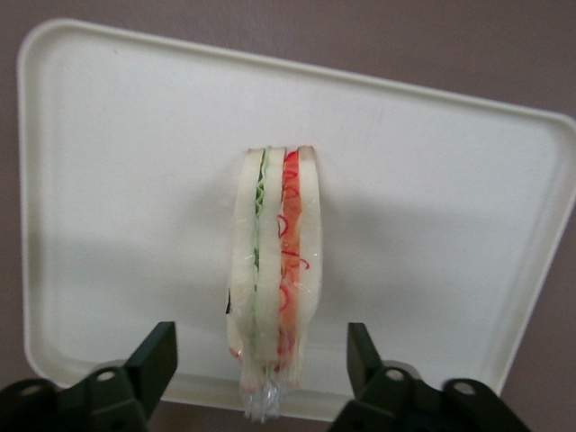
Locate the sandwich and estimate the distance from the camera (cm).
274,262, 18.4 cm
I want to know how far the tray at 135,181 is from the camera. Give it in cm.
24.7
